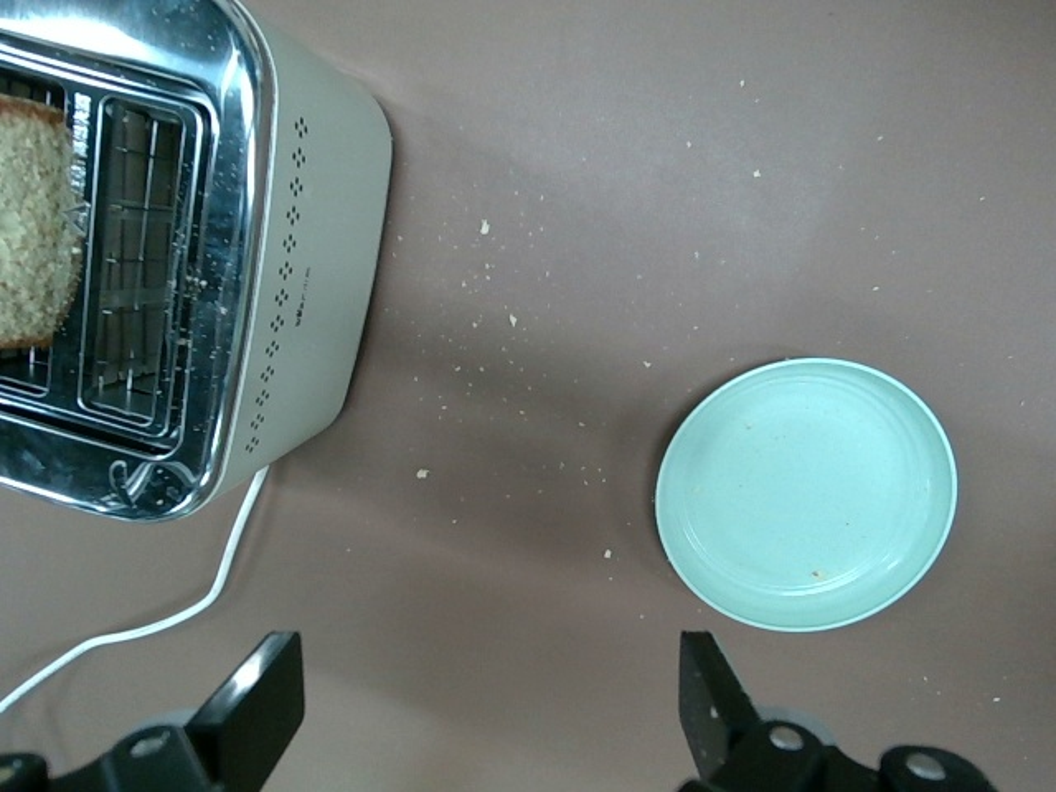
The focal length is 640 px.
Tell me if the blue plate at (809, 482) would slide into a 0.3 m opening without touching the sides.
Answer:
Yes
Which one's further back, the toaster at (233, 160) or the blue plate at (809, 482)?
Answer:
blue plate
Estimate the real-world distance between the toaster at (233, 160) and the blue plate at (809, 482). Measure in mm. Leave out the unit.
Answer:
400
